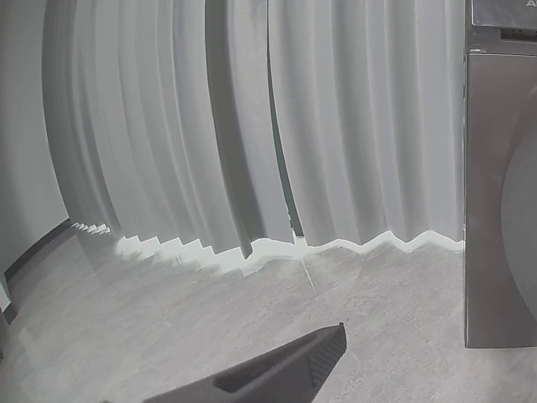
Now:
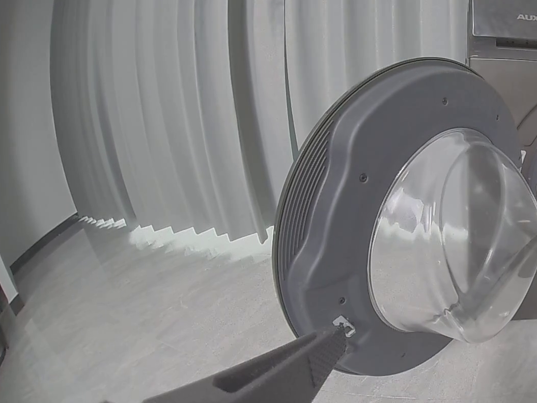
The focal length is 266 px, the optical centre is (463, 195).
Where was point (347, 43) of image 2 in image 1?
[334, 40]
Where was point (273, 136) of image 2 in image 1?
[257, 142]
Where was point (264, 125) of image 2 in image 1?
[247, 130]
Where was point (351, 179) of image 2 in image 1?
moved
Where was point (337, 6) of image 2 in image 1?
[323, 0]
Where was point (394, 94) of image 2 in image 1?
moved
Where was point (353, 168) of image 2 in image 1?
moved
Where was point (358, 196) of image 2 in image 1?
moved
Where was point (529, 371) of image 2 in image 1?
out of view
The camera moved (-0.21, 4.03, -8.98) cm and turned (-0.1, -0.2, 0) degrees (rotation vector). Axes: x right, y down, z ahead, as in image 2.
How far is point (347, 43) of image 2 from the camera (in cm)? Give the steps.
In image 1: (334, 40)
Lens distortion: too large to triangulate
Depth ≈ 85.4 cm
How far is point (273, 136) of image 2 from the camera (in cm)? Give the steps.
In image 1: (257, 142)
Lens distortion: too large to triangulate
Depth ≈ 94.7 cm
